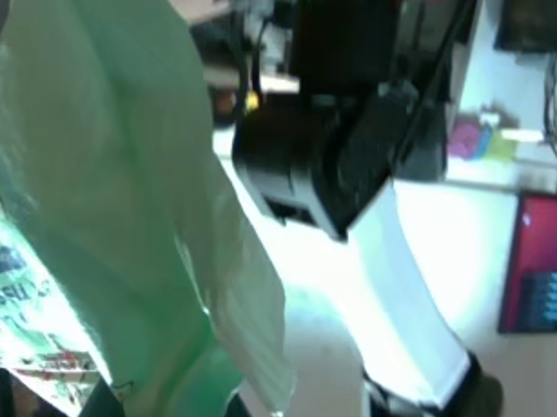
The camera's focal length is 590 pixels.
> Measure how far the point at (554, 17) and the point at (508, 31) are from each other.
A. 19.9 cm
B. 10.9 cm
A.
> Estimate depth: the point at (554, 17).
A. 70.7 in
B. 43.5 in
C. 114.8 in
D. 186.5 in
C.
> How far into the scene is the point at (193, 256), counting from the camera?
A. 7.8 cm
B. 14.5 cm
A.
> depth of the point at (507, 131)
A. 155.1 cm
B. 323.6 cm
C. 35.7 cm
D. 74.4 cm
B.
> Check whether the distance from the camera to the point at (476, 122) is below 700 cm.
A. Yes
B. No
A.
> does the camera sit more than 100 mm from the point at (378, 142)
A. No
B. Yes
B.
